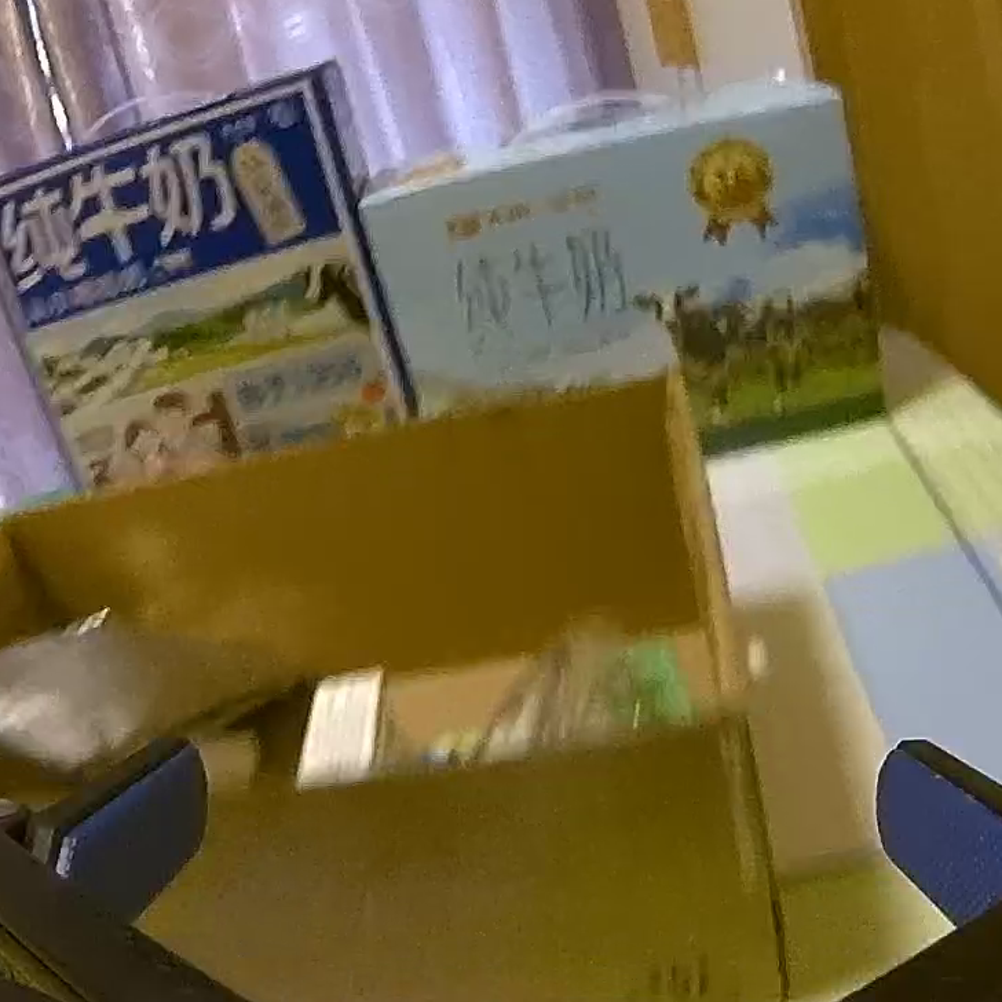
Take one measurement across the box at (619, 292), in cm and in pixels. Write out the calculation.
True span ≈ 27.2 cm
Endpoints: (399, 343), (865, 237)
Apparent span = sqrt((865 - 399)^2 + (343 - 237)^2) = 478 px
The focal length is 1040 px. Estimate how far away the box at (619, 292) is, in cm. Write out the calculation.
Depth = focal length * true span / apparent span = 1040 * 27.2 / 478 = 59.2 cm
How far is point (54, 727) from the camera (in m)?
0.331
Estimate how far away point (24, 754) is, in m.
0.322
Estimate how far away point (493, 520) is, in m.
0.445
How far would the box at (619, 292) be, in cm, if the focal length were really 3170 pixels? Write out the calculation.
Depth = focal length * true span / apparent span = 3170 * 27.2 / 478 = 180.4 cm
